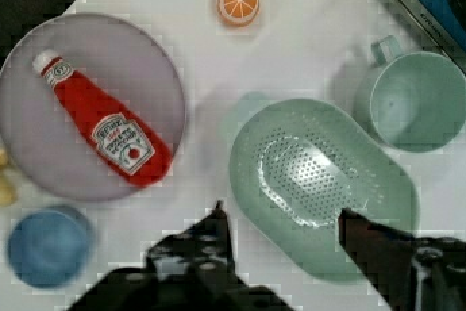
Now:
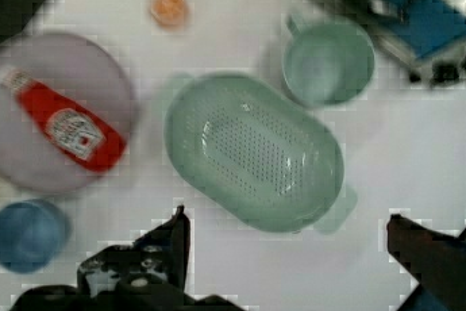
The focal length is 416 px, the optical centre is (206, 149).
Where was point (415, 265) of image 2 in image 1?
on the gripper
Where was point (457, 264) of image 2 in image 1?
on the gripper
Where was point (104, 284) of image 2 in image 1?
on the gripper
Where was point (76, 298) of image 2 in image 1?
on the gripper
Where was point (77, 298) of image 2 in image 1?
on the gripper
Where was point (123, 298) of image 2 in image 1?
on the gripper
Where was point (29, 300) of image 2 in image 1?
on the gripper
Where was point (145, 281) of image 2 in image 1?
on the gripper
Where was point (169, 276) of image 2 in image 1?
on the gripper
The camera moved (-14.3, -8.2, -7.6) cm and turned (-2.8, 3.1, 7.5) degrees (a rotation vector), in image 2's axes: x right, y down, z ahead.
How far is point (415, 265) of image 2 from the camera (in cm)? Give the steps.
In image 1: it moves with the camera, so can't triangulate
Depth ~ 15.2 cm
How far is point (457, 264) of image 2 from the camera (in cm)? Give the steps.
In image 1: it moves with the camera, so can't triangulate
Depth ~ 12.5 cm
